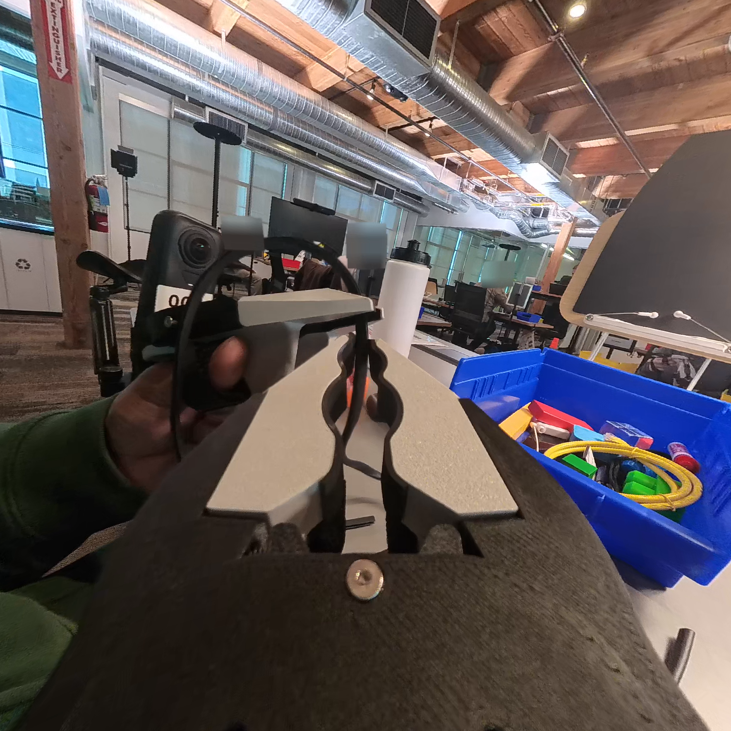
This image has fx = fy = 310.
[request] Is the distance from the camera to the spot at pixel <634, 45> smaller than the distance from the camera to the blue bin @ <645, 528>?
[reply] No
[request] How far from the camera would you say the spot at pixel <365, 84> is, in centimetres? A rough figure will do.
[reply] 419 cm
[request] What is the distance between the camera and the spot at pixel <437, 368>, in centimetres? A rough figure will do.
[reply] 64 cm
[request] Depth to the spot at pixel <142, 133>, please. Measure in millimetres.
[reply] 4793 mm
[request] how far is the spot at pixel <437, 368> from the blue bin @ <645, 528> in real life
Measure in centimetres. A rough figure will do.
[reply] 44 cm
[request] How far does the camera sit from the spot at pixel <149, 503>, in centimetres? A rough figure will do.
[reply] 7 cm
